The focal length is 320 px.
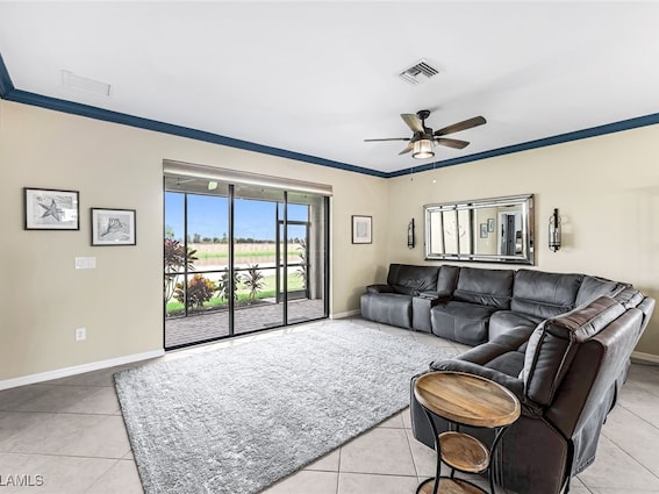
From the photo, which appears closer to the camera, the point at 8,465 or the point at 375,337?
the point at 8,465

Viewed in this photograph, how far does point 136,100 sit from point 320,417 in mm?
3466

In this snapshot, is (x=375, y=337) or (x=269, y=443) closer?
(x=269, y=443)

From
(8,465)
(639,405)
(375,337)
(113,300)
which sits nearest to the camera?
(8,465)

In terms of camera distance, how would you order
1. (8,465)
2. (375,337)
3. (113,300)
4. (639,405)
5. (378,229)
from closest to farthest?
1. (8,465)
2. (639,405)
3. (113,300)
4. (375,337)
5. (378,229)

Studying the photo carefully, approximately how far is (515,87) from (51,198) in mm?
4630

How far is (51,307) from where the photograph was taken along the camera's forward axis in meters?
3.30

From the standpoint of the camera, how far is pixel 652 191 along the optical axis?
11.9ft

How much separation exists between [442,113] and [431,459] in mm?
3234

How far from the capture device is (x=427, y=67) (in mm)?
2631

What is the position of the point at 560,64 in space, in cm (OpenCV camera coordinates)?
(187, -147, 258)

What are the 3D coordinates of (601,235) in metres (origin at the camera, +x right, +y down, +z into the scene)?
(3.41, -0.15, 4.00)

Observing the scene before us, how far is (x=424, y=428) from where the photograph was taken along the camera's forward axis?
6.87 feet

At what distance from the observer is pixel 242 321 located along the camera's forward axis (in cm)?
526

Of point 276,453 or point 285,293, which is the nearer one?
point 276,453

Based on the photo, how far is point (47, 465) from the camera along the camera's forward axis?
6.65 feet

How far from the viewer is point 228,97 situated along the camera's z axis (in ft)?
10.5

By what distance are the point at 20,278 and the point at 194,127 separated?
93.9 inches

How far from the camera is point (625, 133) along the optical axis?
3801mm

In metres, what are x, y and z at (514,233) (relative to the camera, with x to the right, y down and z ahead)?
(2.77, -0.21, 4.80)

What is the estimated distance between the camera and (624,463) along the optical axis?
6.52 feet

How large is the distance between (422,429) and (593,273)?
349 cm

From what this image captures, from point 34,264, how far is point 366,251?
4797 millimetres
